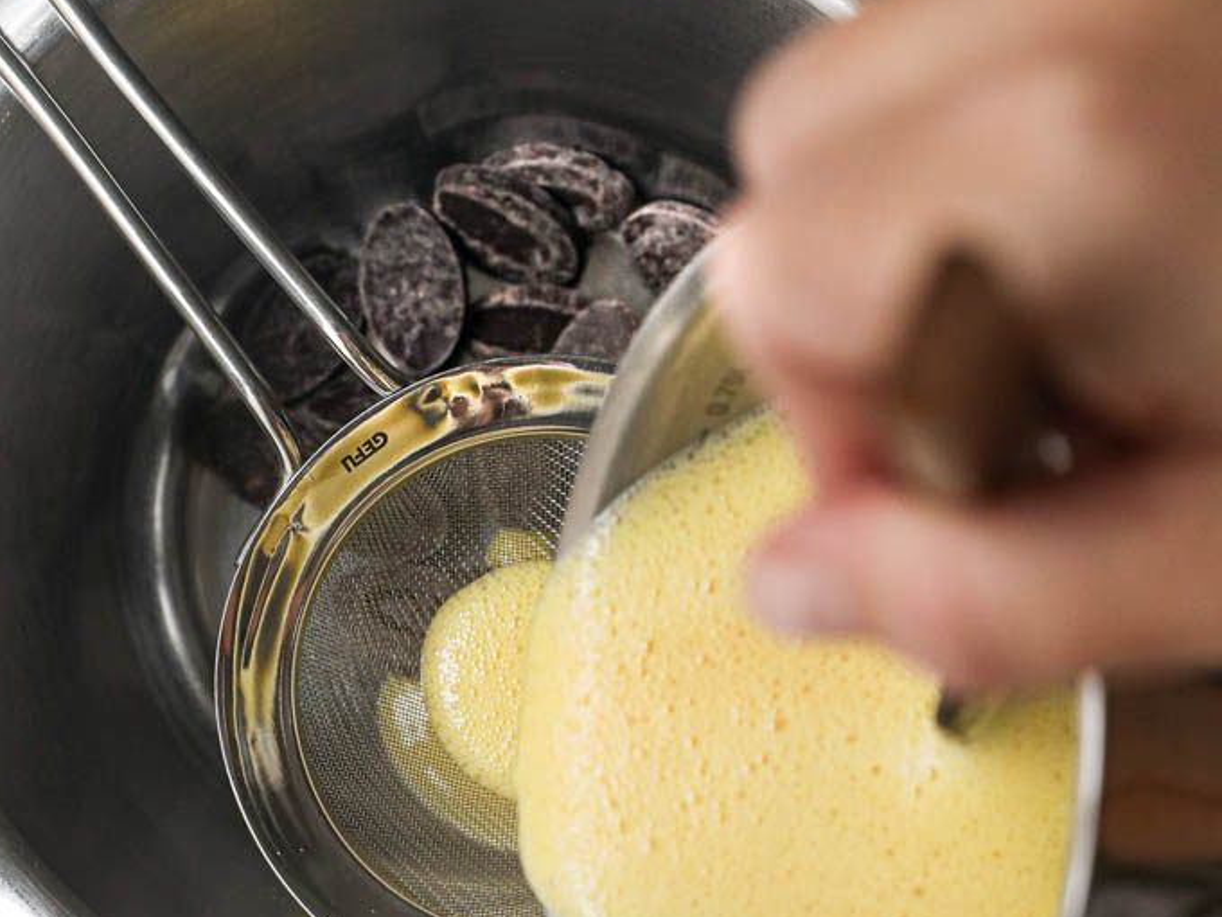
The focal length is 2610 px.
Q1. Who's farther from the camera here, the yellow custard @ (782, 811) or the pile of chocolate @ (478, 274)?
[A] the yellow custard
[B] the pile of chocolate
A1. [B] the pile of chocolate

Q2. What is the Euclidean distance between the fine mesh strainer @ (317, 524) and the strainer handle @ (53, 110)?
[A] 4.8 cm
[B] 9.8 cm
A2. [B] 9.8 cm

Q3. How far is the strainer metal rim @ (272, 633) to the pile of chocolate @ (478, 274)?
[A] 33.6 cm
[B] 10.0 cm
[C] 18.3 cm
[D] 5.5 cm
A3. [B] 10.0 cm

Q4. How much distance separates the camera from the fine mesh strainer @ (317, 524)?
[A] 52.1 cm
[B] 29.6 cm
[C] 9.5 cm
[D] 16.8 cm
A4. [A] 52.1 cm

